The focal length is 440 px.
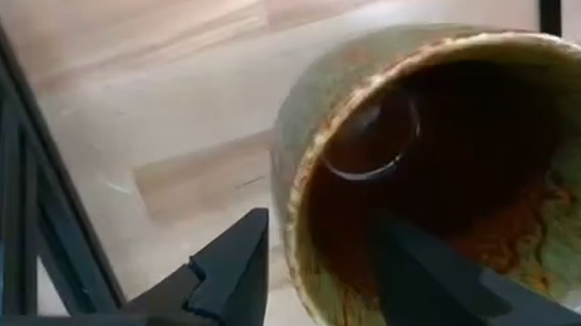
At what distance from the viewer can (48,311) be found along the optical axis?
24.3 centimetres

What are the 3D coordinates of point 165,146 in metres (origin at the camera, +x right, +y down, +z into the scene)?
(-0.065, -0.008, 0.226)

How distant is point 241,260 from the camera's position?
0.248ft

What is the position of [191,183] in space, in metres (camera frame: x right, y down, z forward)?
(-0.054, 0.011, 0.237)

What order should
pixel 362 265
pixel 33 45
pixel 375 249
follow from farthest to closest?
pixel 33 45 > pixel 362 265 > pixel 375 249

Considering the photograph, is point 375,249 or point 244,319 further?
point 375,249

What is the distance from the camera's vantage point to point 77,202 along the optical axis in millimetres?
228

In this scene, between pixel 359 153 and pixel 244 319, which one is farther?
pixel 359 153

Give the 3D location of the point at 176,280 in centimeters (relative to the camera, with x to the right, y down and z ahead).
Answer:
(-1.8, 1.8, 6.8)

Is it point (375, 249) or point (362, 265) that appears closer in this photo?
point (375, 249)

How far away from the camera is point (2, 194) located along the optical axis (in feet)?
0.543

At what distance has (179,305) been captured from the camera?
0.060m

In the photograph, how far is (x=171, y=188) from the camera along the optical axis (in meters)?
0.236

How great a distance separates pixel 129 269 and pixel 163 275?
0.76 inches

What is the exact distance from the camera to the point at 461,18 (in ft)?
0.731

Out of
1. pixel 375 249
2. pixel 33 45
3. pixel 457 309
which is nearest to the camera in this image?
pixel 457 309

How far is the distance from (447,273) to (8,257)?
15.5 cm

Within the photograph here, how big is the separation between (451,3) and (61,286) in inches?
9.94

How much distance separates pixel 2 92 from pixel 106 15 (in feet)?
0.183

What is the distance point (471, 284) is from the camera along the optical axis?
2.68 inches

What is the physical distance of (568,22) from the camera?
23.1 cm

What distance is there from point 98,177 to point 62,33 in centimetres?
7.4

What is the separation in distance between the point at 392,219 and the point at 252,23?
0.141 m
